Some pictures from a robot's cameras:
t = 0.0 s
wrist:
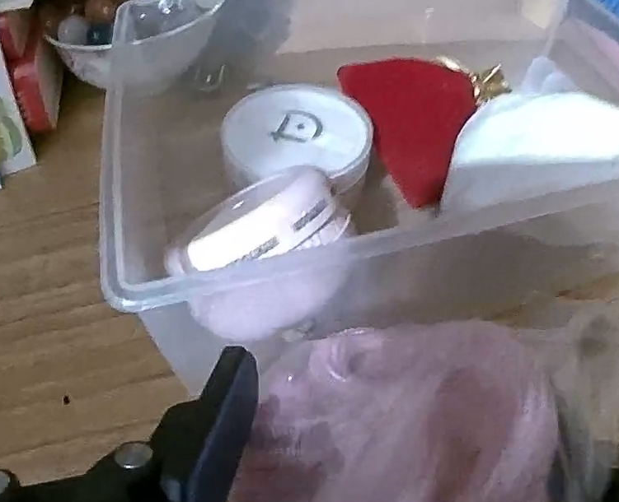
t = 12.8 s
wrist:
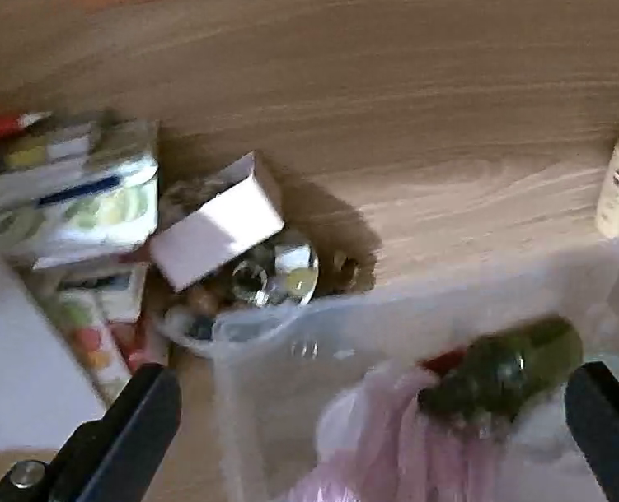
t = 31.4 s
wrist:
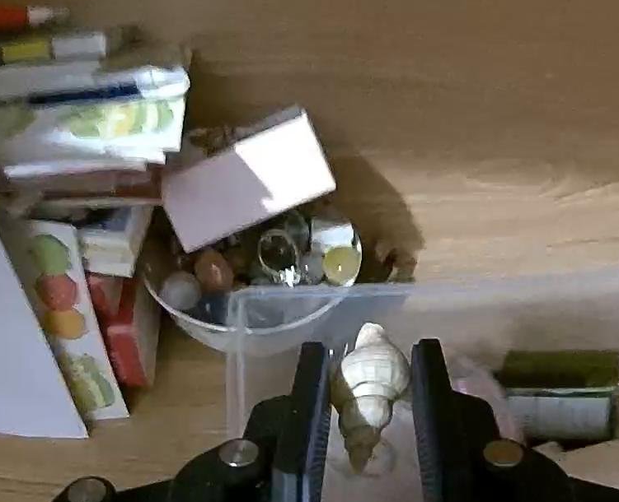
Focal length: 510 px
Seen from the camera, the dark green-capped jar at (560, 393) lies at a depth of 17.9 cm.
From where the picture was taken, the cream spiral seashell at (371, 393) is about 12.2 cm away.
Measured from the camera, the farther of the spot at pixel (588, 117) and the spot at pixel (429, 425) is the spot at pixel (588, 117).
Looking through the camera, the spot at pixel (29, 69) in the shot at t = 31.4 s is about 17.3 cm away.
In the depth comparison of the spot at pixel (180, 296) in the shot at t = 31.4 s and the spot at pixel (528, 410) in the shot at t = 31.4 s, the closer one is the spot at pixel (528, 410) in the shot at t = 31.4 s.
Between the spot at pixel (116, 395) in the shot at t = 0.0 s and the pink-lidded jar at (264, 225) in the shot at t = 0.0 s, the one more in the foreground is the pink-lidded jar at (264, 225) in the shot at t = 0.0 s.
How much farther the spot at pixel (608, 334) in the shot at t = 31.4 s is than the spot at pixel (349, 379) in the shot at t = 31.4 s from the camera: 11.5 cm.
